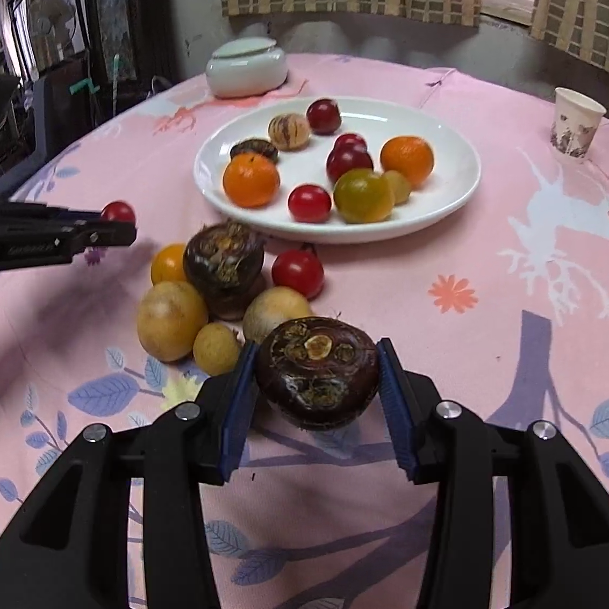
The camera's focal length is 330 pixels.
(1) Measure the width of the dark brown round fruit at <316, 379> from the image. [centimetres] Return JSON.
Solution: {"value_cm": 4}
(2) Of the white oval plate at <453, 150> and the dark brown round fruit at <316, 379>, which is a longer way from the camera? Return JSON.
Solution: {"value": "white oval plate"}
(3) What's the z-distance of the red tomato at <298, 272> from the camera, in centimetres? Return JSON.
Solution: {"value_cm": 19}
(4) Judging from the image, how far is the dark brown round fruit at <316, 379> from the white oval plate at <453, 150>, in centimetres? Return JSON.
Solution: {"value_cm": 28}
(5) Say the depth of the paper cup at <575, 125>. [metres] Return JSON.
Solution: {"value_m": 0.28}
